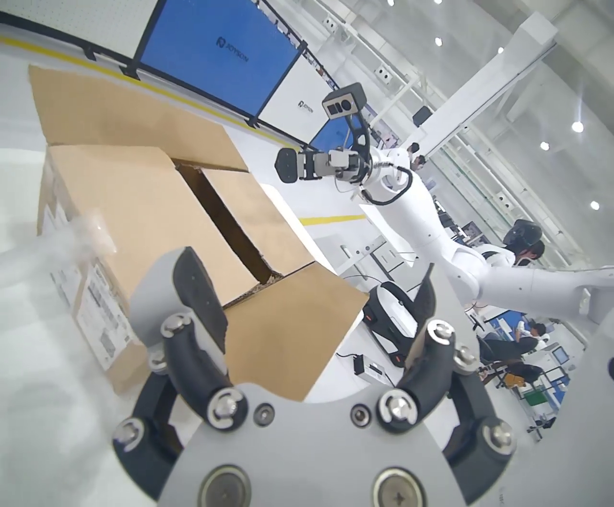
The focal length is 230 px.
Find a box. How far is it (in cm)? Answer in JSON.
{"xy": [113, 139], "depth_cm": 25.7}
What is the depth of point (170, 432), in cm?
6.8
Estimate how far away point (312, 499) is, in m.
0.04
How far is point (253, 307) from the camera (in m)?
0.26
